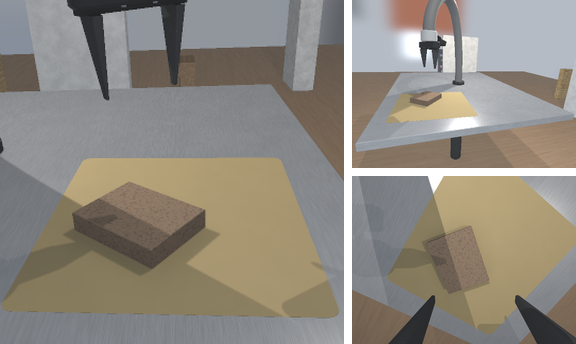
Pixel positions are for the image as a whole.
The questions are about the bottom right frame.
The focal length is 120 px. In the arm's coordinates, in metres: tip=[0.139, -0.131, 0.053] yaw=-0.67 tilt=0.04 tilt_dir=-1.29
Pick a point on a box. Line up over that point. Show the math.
Box: pixel (458, 260)
Spot straight below the gripper: (467, 259)
Error right in the image ≈ -0.019 m
Error up in the image ≈ -0.001 m
Image right, in the arm's axes = (cos(yaw), sin(yaw)) = (cos(-0.67), sin(-0.67)) = (0.784, -0.621)
Image up, in the arm's axes = (-sin(yaw), cos(yaw)) = (0.621, 0.784)
Move = error right · image right + error up · image up = -0.019 · (0.784, -0.621) + (-0.001) · (0.621, 0.784) = (-0.016, 0.011) m
Goal = tip + move = (0.139, -0.131) + (-0.016, 0.011) = (0.123, -0.120) m
Length of the move = √((-0.016)² + 0.011²) = 0.019 m
Already lined up (within 0.02 m)? 0.019 < 0.02, so yes
